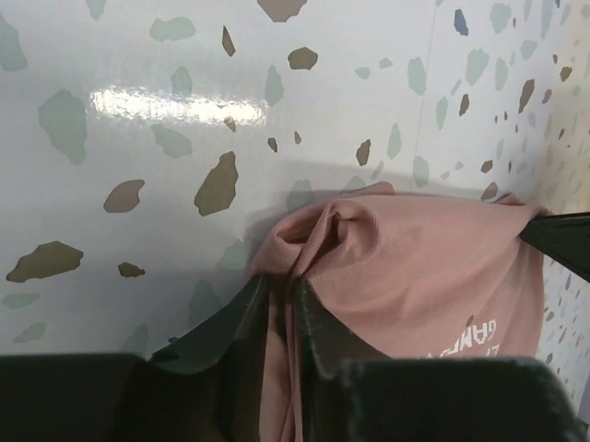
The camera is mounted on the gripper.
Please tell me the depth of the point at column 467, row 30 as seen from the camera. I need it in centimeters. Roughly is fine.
19 cm
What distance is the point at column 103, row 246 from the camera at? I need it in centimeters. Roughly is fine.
12 cm
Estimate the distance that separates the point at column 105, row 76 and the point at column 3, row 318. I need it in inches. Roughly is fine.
3 in
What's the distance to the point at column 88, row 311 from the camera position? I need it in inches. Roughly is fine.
5 in
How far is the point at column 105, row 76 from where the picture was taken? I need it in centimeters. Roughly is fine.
10 cm
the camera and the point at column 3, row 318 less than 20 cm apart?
yes
